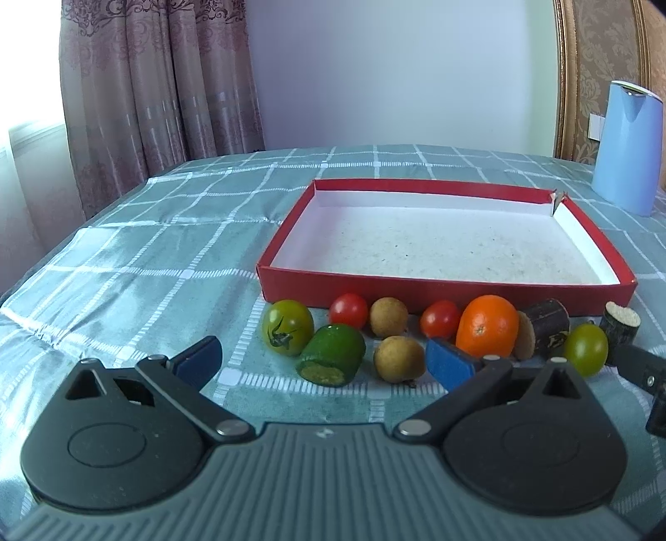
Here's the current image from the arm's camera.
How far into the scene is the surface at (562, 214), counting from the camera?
Estimated at 11.8 inches.
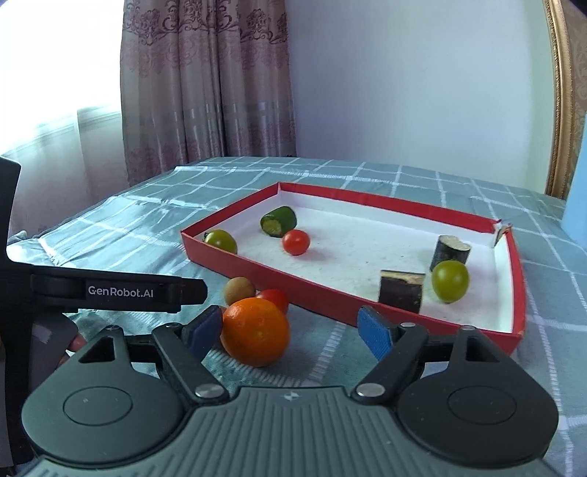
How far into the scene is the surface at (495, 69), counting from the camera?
Estimated at 25.1 inches.
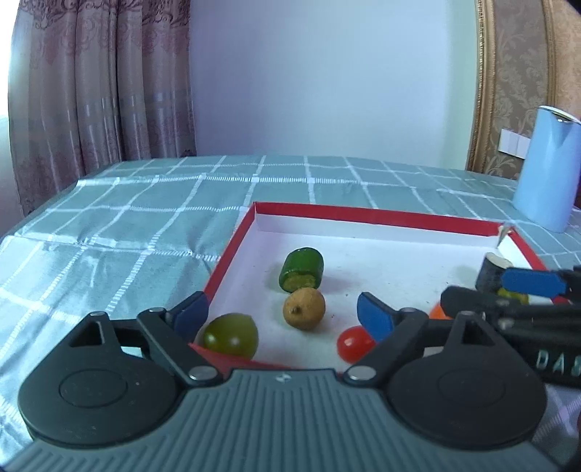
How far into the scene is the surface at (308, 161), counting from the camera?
Estimated at 21.6 inches.
